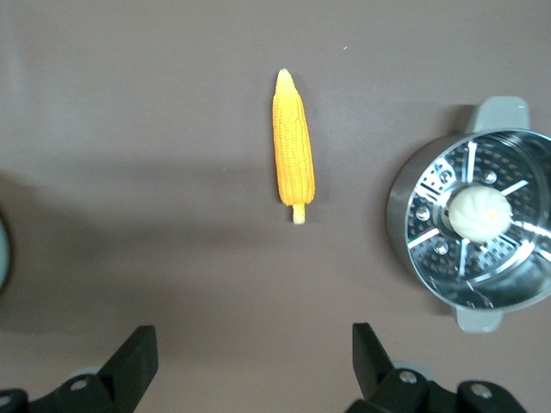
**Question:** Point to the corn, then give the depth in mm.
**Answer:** (x=293, y=151), 436 mm

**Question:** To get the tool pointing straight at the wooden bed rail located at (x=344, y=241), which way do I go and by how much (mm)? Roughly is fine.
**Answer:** Wooden bed rail not visible.

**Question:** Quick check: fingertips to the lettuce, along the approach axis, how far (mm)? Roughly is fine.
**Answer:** Lettuce not visible.

